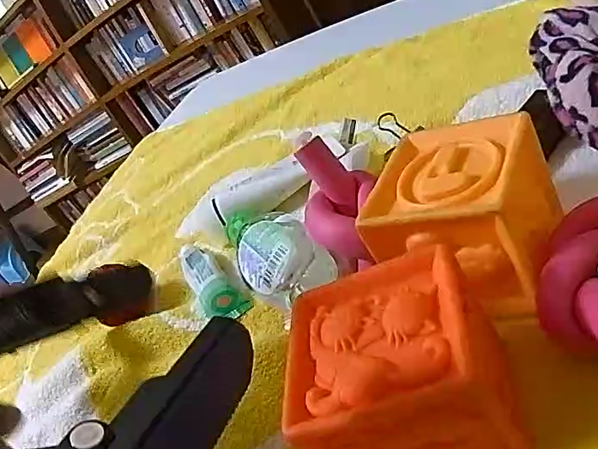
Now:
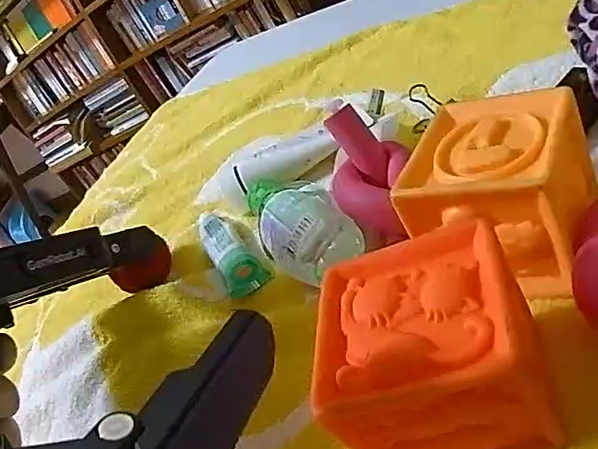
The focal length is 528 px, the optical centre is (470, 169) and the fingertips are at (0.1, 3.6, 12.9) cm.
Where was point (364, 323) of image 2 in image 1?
[331, 347]
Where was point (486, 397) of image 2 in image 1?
[451, 416]
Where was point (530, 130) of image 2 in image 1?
[488, 156]
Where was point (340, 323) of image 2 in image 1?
[309, 348]
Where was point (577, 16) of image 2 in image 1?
[538, 40]
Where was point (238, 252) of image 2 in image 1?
[218, 283]
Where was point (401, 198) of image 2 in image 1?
[366, 227]
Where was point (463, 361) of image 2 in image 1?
[425, 382]
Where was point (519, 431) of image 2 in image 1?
[485, 447]
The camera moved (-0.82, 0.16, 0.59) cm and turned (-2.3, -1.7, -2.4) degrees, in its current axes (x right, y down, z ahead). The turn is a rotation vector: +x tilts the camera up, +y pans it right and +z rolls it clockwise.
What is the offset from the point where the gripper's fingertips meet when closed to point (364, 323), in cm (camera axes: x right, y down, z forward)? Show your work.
Match in image 1: (331, 347)
Lens distortion: too large to triangulate
Depth: about 12.8 cm
Right of the camera: about -2.7 cm
Down from the camera: about 3.9 cm
Offset = (right, down, depth) - fingertips = (-2.7, 3.9, 12.8) - (0.1, 3.6, 12.9) = (-2.8, 0.3, -0.1) cm
Between the fingers? maybe
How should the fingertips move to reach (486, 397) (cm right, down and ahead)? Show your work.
Match in image 1: (451, 416)
Lens distortion: too large to triangulate
Depth: about 11.2 cm
Right of the camera: about 0.4 cm
Down from the camera: about 5.2 cm
Offset = (right, down, depth) - fingertips = (0.4, 5.2, 11.2) - (0.1, 3.6, 12.9) = (0.3, 1.6, -1.7) cm
Between the fingers? maybe
